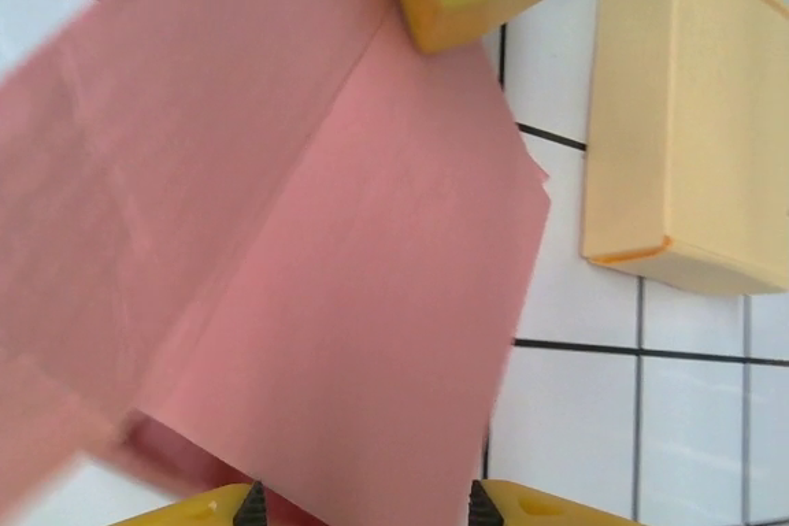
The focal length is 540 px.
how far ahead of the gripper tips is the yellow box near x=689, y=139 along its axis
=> About 18.1 cm along the axis.
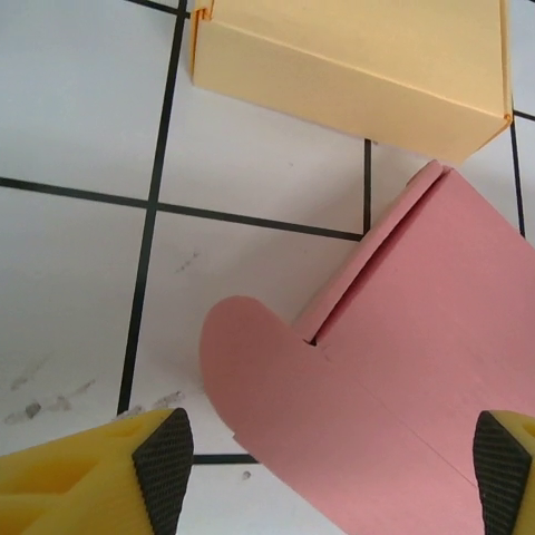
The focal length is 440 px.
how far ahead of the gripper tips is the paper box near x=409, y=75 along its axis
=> About 14.7 cm along the axis.
